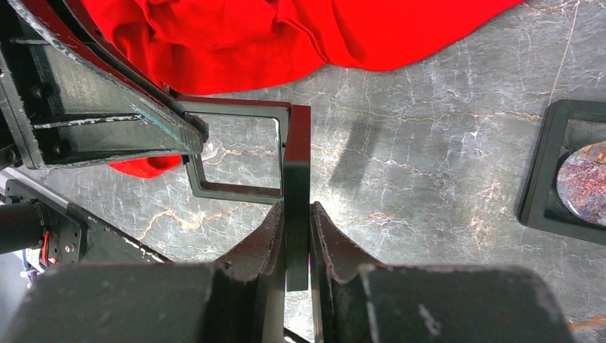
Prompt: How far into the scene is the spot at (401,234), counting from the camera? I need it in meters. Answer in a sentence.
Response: The distance between the lens and the spot at (401,234) is 0.217m.

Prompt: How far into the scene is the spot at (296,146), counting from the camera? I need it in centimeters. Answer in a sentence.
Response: Along the camera's viewing axis, the spot at (296,146) is 12.3cm out.

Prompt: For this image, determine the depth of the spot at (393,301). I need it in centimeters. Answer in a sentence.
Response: The z-distance from the camera to the spot at (393,301) is 3.1cm.

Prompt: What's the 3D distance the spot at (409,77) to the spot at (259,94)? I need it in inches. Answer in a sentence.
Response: From the spot at (409,77) to the spot at (259,94) it is 4.8in.

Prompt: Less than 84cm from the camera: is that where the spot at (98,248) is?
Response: yes

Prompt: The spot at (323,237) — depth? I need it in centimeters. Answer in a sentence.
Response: Along the camera's viewing axis, the spot at (323,237) is 9.7cm out.

